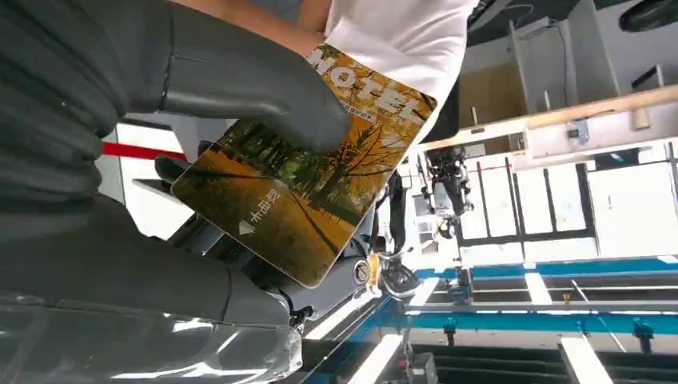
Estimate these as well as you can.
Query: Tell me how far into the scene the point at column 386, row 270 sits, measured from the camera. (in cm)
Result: The camera is 205.1 centimetres from the point at column 386, row 270.
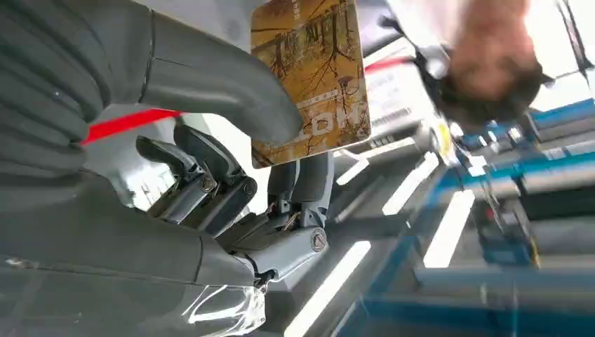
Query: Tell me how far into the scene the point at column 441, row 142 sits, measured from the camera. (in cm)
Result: The camera is 199.5 centimetres from the point at column 441, row 142.
